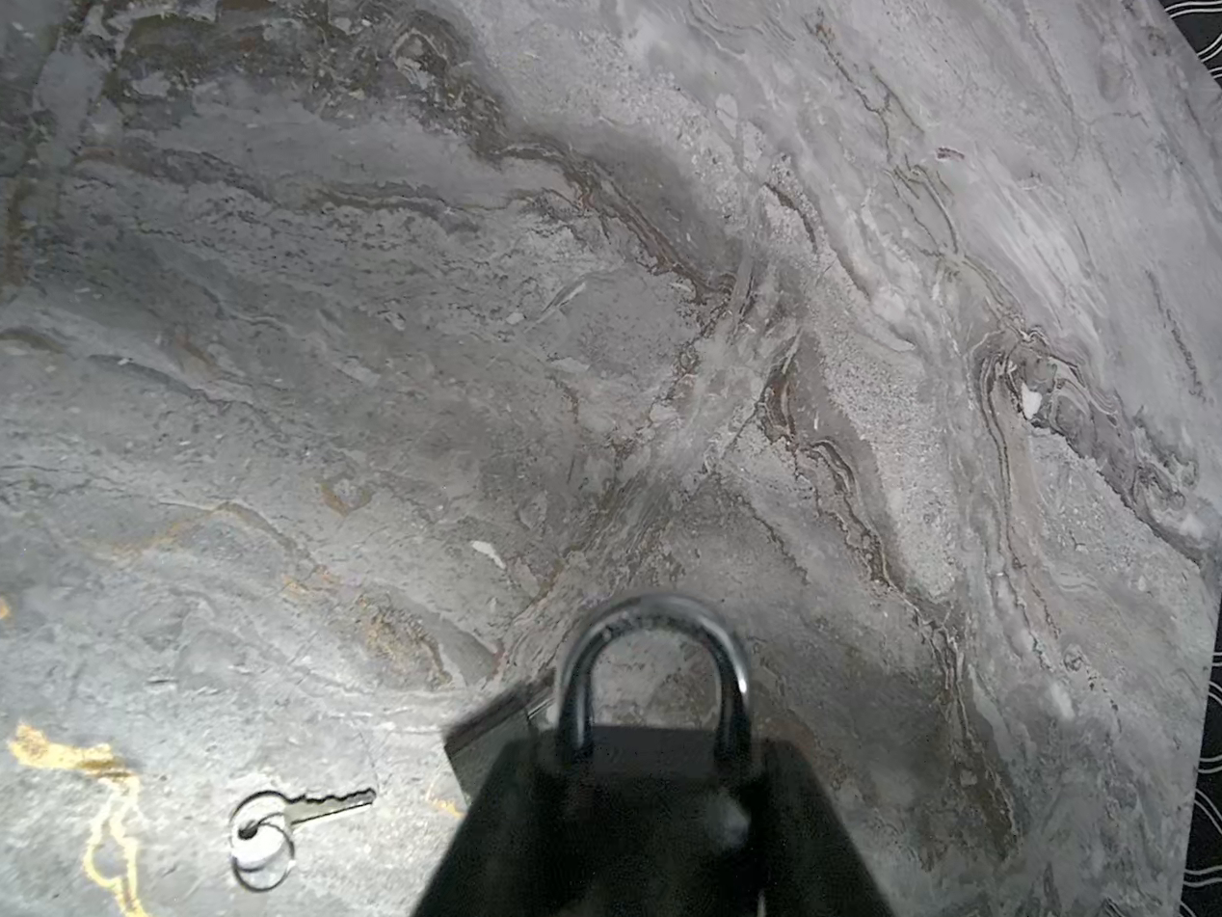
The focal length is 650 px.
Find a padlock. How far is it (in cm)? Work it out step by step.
Location: (655, 857)
Edges: (557, 782), (759, 782)
Size in the image = 759 − 557 = 202 px
Actual size ≈ 2.6 cm
Depth = focal length × actual size ÷ size in the image = 650 × 2.6 ÷ 202 = 8.4 cm
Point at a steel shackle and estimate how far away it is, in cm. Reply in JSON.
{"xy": [732, 688], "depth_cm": 8.6}
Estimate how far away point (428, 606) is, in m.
0.219
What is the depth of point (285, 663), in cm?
19.8
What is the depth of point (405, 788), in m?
0.215
